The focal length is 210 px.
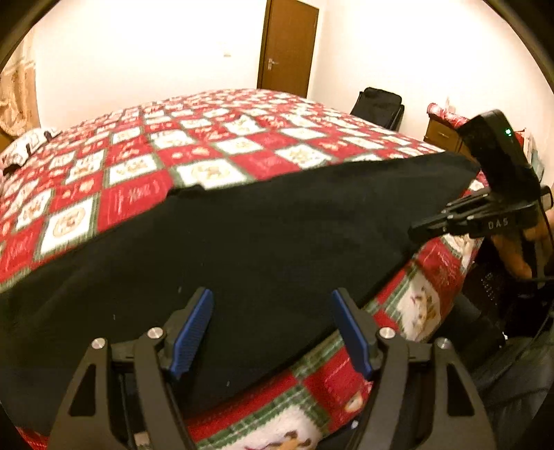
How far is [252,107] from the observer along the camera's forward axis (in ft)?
2.169

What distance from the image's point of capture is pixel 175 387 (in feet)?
0.278

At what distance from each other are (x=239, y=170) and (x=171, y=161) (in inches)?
4.20

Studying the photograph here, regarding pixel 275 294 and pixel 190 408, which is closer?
pixel 190 408

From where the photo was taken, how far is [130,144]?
1.123 ft

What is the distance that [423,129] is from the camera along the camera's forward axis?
1.599m

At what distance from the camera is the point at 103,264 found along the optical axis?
127mm

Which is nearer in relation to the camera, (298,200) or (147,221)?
(147,221)

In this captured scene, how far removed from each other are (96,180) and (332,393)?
377mm

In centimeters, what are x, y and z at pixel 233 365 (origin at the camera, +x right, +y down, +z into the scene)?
(-2.1, 7.4, 10.3)

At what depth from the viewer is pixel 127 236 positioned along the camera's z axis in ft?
0.481

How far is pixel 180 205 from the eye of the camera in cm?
16.6

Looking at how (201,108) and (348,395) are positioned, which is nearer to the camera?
(348,395)

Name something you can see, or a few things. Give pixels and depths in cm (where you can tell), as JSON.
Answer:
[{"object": "black bag", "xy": [377, 104], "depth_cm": 182.9}, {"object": "wooden nightstand", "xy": [443, 132]}, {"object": "brown door", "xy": [287, 48]}]

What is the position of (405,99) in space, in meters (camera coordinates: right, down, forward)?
(1.479, -1.502, 1.606)

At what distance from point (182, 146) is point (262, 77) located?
2539mm

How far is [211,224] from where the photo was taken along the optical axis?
0.539ft

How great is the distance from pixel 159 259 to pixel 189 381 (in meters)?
0.088
